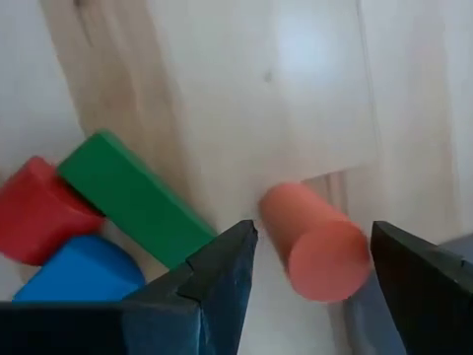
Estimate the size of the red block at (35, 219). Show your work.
Physical span ≈ 3.0 cm
Opposite edges: (2, 185), (60, 245)
Span in pixels = √((60 − 2)² + (245 − 185)²) = 83 px
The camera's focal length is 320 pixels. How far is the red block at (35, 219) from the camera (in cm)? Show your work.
Depth = focal length × physical span / span in pixels = 320 × 3.0 / 83 = 11.6 cm
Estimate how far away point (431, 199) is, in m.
0.18
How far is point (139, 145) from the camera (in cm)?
14.1
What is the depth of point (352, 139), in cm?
16.3
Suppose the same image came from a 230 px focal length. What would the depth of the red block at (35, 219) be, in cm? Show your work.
Depth = focal length × physical span / span in pixels = 230 × 3.0 / 83 = 8.3 cm
